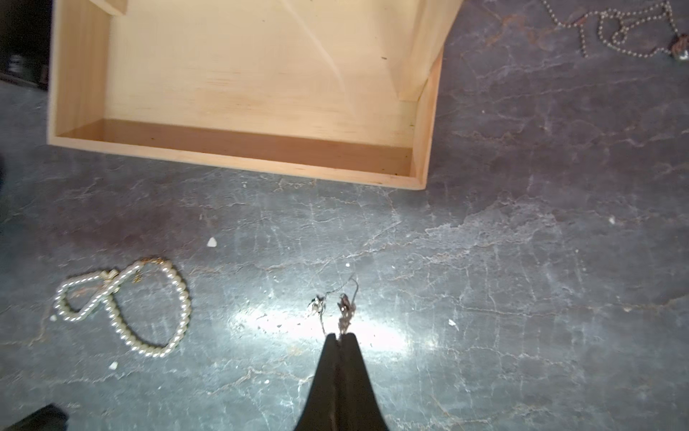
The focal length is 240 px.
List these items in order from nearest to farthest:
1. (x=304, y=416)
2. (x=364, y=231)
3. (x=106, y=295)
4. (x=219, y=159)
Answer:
(x=304, y=416) → (x=219, y=159) → (x=364, y=231) → (x=106, y=295)

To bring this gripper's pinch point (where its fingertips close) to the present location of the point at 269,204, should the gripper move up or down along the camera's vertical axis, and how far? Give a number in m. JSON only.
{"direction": "up", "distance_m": 0.056}

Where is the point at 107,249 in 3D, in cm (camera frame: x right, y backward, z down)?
(-22.9, -23.6, 3.5)

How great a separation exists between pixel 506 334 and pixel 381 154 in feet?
0.556

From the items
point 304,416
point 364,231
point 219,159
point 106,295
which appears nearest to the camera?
point 304,416

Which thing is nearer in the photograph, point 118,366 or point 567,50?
point 567,50

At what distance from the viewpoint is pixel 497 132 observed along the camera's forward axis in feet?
0.624

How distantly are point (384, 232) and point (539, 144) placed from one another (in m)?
0.135

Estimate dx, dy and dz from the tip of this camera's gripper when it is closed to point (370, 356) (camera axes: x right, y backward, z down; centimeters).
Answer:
(2.6, -11.4, 6.7)

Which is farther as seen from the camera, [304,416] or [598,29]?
[598,29]

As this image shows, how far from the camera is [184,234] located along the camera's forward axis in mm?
226

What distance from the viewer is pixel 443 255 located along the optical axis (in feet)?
0.652

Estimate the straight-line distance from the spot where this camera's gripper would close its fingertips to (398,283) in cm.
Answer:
11.9

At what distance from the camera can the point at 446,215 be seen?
197 mm

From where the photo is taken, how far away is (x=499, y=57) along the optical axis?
18.8 centimetres

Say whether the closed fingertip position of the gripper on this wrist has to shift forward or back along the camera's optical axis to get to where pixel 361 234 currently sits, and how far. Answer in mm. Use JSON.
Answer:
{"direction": "forward", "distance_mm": 111}

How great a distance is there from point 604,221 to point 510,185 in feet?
0.237

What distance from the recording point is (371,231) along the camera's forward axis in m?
0.205

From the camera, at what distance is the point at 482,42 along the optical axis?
18.9 cm

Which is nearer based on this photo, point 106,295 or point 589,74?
point 589,74

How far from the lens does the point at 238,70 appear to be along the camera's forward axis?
0.211 metres

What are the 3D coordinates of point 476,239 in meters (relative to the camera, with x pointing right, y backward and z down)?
(0.110, -0.195, 0.021)

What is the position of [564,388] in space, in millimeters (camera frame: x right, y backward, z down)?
(178, -191, 131)

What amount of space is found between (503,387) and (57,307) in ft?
1.380

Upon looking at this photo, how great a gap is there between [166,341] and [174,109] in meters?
0.204

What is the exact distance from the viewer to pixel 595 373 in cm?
18.8

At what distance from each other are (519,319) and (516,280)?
0.030m
